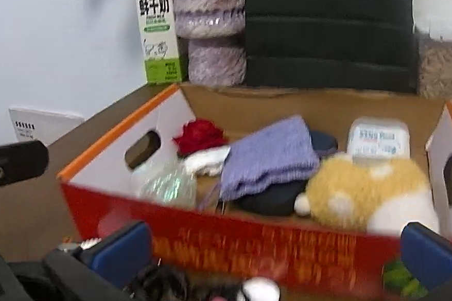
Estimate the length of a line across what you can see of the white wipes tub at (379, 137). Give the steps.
Physical span ~ 6.3 cm
Opposite edges: (348, 137), (410, 140)
Apparent span = sqrt((410 - 348)**2 + (140 - 137)**2) = 62 px
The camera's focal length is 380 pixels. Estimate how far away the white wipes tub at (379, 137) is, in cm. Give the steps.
Depth = focal length * physical span / apparent span = 380 * 6.3 / 62 = 38.6 cm
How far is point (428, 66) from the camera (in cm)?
51.3
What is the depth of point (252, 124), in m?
0.47
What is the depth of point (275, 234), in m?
0.23
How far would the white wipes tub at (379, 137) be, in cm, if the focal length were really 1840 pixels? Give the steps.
Depth = focal length * physical span / apparent span = 1840 * 6.3 / 62 = 187.0 cm
